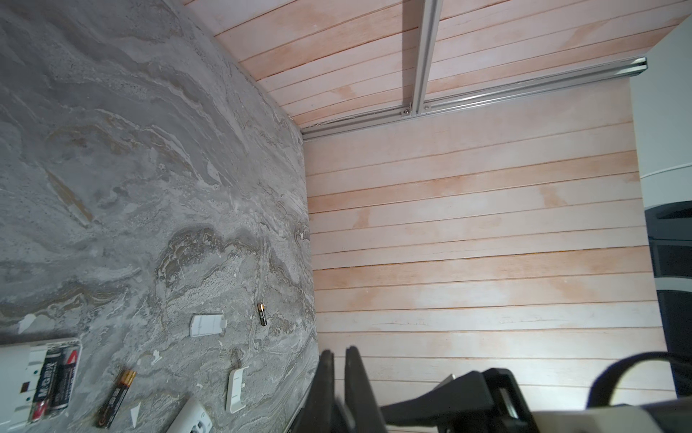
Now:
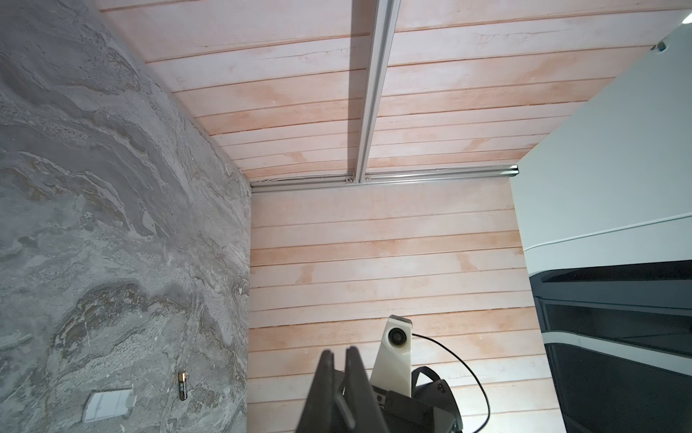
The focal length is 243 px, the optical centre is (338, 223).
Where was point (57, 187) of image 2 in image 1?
[132, 141]
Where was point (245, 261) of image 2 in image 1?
[303, 208]
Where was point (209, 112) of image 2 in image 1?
[252, 53]
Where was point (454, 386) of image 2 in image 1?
[527, 330]
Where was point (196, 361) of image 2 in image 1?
[270, 295]
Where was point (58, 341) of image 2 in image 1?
[161, 274]
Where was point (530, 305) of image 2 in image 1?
[641, 244]
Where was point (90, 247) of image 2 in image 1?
[169, 195]
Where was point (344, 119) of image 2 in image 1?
[398, 32]
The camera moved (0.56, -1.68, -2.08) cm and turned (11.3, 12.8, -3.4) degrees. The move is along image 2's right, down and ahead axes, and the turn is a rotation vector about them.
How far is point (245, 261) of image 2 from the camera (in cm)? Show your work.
In image 1: (303, 208)
Lens distortion: small
Without the rotation = (303, 208) rotated by (-11.3, -12.8, 3.4) degrees = (244, 253)
Disparity in y = 253 - 261 = -8 px, too small to triangulate
Depth ~ 72.2 cm
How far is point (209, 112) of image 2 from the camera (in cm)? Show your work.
In image 1: (252, 53)
Lens distortion: small, but non-square pixels can throw off triangulation
Depth ~ 52.8 cm
